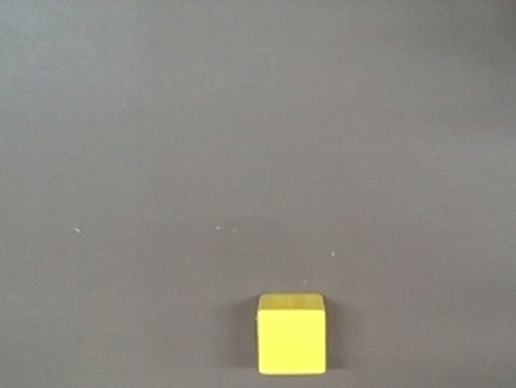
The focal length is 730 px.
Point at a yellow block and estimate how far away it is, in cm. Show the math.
Pixel: (292, 334)
Opposite edges: (256, 334), (327, 334)
Size in the image = 327 − 256 = 71 px
Actual size ≈ 5.2 cm
Depth = focal length × actual size / size in the image = 730 × 5.2 / 71 = 53.5 cm
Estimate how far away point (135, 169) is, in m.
0.561
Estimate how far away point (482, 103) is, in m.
0.547
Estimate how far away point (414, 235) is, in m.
0.567
